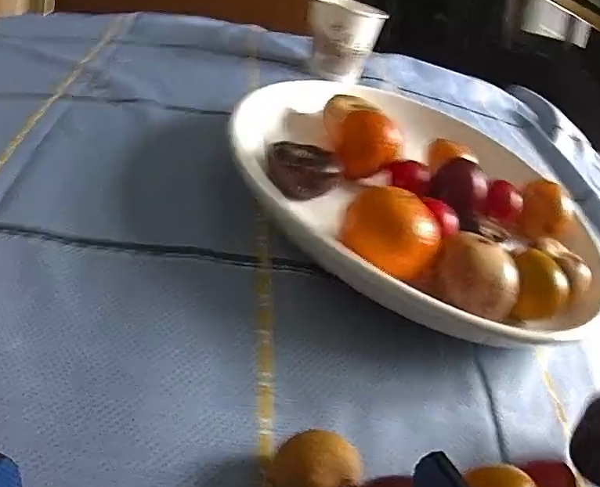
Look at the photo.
The depth of the spot at x=249, y=247 is 24.1 centimetres.
The distance from the spot at x=345, y=91 to the spot at x=235, y=474 is 30.1 centimetres.
The Euclidean distance from the spot at x=465, y=378 to the spot at x=116, y=212 measures 19.2 centimetres.
The spot at x=345, y=91 lies at roughly 36.7 centimetres from the camera.
The range from the camera to the spot at x=301, y=147 is 27.3 centimetres.
The estimated depth of the spot at x=235, y=474 from the camera is 14.8 centimetres.
Looking through the camera, the spot at x=207, y=239 is about 23.8 centimetres away.
